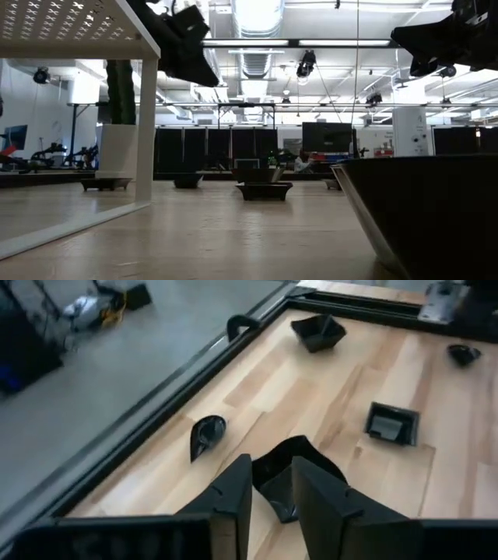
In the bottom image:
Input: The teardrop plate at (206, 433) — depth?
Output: 366 mm
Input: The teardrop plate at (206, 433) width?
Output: 64 mm
